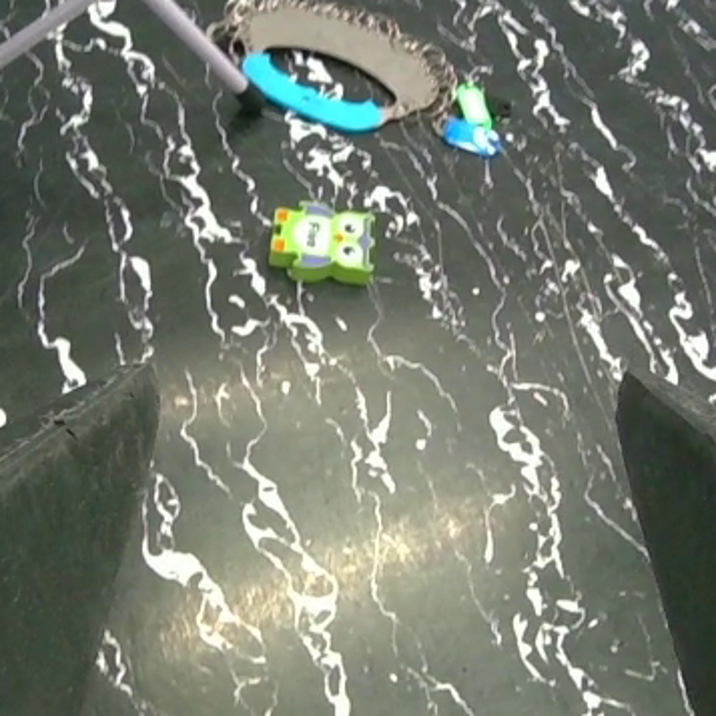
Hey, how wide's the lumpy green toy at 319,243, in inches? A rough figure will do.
Best guess: 3 inches.
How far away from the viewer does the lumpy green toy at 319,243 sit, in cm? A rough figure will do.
Maybe 53 centimeters.
